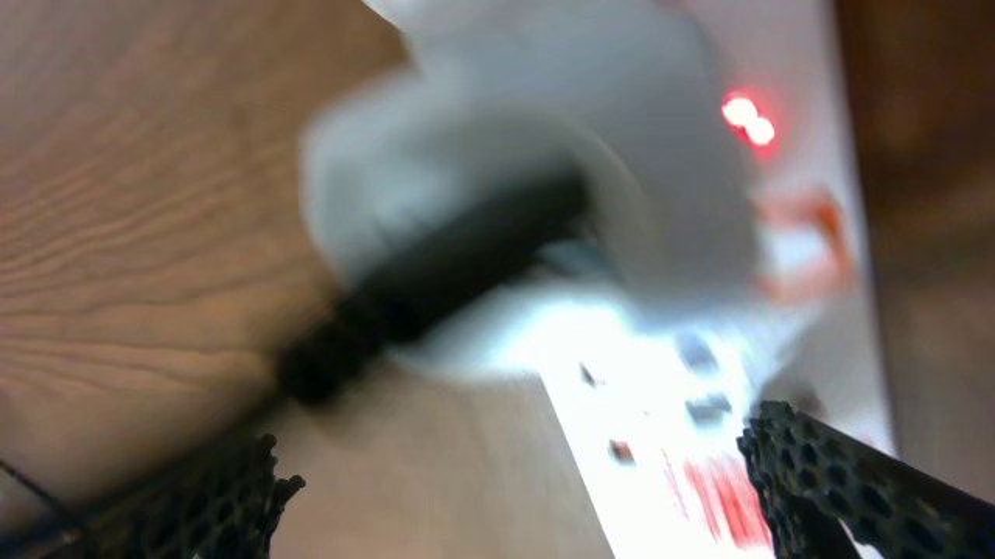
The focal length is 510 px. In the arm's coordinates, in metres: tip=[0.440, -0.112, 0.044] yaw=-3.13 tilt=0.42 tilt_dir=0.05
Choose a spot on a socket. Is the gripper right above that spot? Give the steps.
Socket: at (708, 413)
Spot straight below the gripper: (545, 372)
Error right in the image: about 0.036 m
Error up in the image: about 0.001 m
Image right, in the arm's axes = (cos(yaw), sin(yaw)) = (cos(-3.13), sin(-3.13)) = (-1.000, -0.012)
Image up, in the arm's axes = (-sin(yaw), cos(yaw)) = (0.012, -1.000)
Move = error right * image right + error up * image up = 0.036 * (-1.000, -0.012) + 0.001 * (0.012, -1.000) = (-0.036, -0.001) m
Target = tip + move = (0.440, -0.112) + (-0.036, -0.001) = (0.404, -0.113) m
Length of the move = sqrt((-0.036)^2 + (-0.001)^2) = 0.036 m
Lined up (within 0.02 m)? 0.036 >= 0.02, so no
